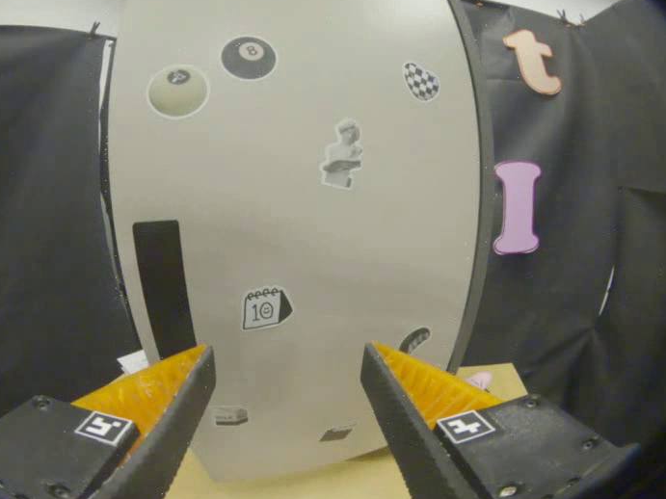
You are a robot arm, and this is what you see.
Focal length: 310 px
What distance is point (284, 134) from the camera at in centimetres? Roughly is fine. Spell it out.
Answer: twenty-two centimetres
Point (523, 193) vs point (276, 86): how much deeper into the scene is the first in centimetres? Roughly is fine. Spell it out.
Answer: sixty centimetres
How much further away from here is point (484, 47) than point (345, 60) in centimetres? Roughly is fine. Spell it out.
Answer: forty-eight centimetres
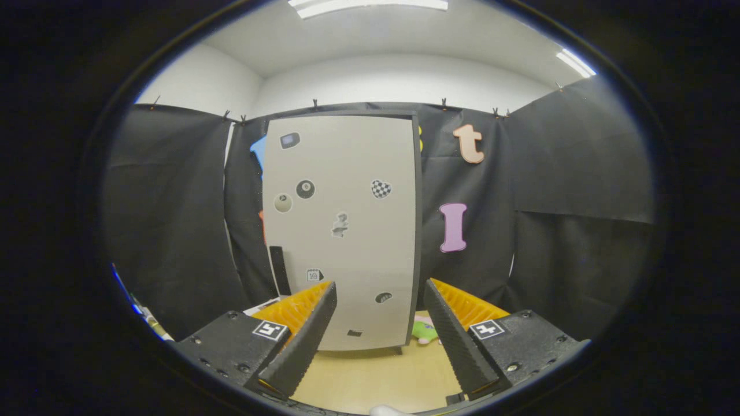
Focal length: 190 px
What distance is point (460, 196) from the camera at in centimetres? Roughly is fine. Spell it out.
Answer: ninety-seven centimetres
